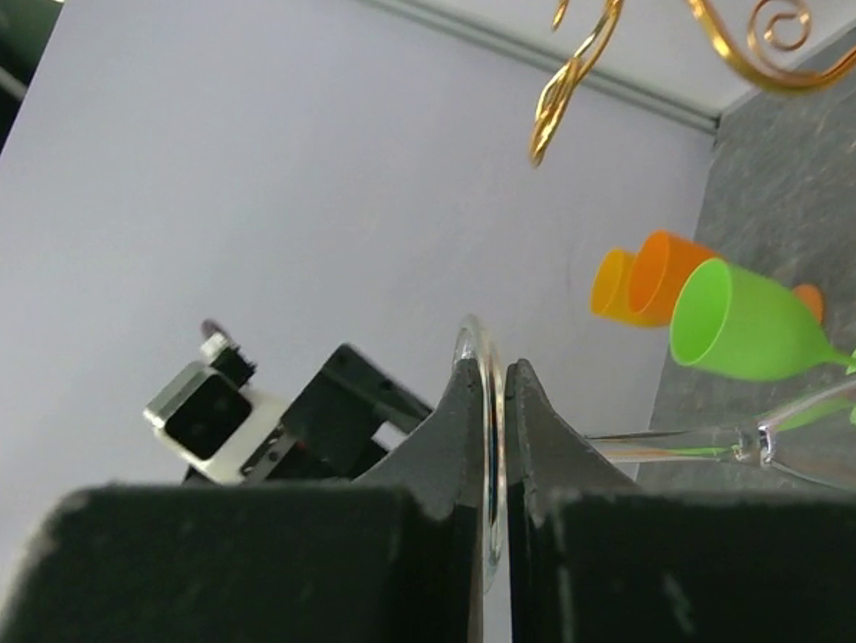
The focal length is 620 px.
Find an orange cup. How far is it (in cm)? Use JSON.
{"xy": [670, 256], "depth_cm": 55.1}
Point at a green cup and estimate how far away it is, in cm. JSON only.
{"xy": [746, 335], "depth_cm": 42.8}
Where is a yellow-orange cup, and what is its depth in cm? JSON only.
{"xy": [607, 304], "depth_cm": 72.3}
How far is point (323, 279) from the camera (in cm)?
86.6
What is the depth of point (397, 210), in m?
0.893
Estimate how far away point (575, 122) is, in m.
0.957
